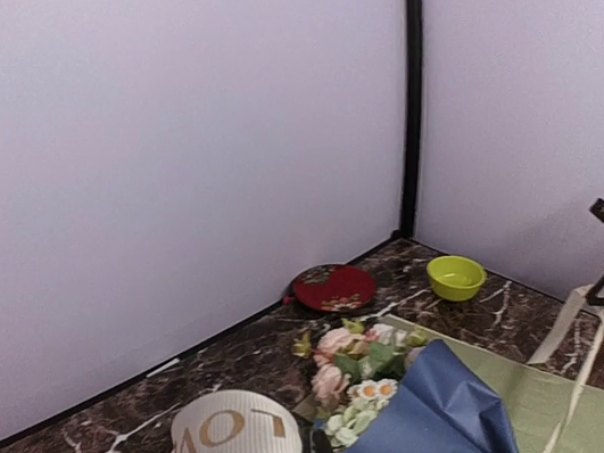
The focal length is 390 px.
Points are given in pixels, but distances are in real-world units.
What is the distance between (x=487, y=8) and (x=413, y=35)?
187 mm

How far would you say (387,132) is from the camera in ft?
2.799

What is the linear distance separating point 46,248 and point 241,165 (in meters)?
0.322

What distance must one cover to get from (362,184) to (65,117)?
0.607 meters

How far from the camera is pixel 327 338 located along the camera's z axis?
0.535m

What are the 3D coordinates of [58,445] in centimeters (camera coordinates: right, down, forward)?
(-34.2, 30.6, 41.3)

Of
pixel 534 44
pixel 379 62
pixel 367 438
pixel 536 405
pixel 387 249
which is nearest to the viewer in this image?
pixel 367 438

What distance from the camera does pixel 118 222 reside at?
19.45 inches

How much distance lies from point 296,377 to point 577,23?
2.620ft

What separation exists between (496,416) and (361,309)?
361 mm

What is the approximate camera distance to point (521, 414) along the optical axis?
0.444m

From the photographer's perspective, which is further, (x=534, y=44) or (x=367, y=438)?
(x=534, y=44)

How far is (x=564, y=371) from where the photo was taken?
0.501 meters

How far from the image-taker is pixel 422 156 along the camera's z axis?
0.918m

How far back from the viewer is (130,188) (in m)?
0.494

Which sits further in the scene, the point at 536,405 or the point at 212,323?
the point at 212,323

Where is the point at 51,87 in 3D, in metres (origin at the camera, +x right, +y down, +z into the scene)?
(-0.297, -0.169, 0.380)

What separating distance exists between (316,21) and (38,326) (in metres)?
0.659

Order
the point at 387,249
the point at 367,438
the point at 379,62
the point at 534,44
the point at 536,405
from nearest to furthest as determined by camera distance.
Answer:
the point at 367,438, the point at 536,405, the point at 534,44, the point at 379,62, the point at 387,249

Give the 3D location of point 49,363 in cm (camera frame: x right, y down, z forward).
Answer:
(-36.6, 19.6, 45.9)

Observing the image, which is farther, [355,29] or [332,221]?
[332,221]

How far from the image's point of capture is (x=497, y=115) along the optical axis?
2.412ft

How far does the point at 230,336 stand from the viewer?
0.640m
